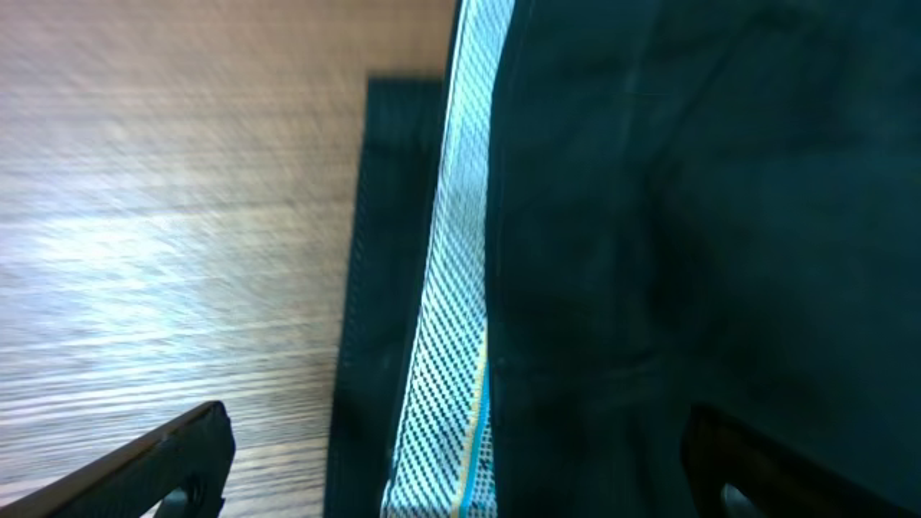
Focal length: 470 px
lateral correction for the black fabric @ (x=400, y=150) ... left
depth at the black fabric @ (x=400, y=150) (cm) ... 15
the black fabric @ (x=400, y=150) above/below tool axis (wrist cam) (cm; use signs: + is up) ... 4
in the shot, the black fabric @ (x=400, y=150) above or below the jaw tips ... above
